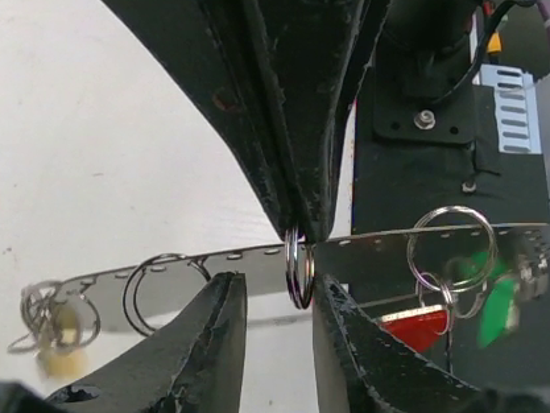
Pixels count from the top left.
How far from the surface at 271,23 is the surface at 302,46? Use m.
0.007 m.

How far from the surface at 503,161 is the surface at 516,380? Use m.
0.145 m.

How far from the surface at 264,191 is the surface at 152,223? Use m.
0.252 m.

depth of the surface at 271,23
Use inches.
3.3 in.

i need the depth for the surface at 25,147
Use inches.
15.1 in.

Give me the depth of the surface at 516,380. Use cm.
32.6 cm.

